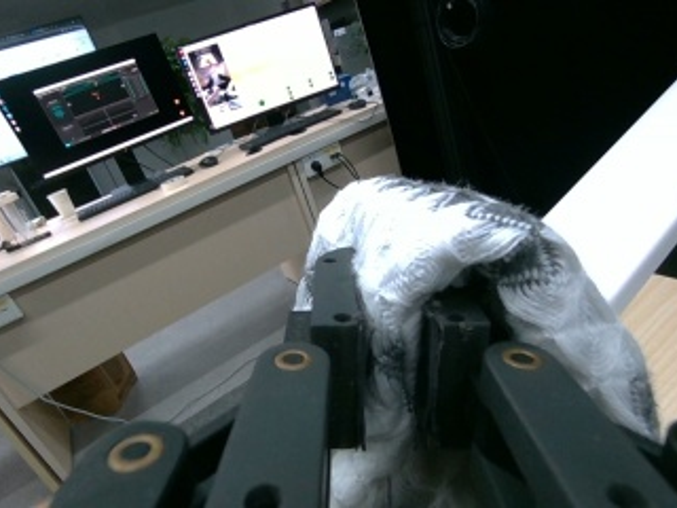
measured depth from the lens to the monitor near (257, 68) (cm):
190.6
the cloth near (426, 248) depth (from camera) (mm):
82
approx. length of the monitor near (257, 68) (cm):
59.2
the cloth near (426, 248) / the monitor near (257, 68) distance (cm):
201.6
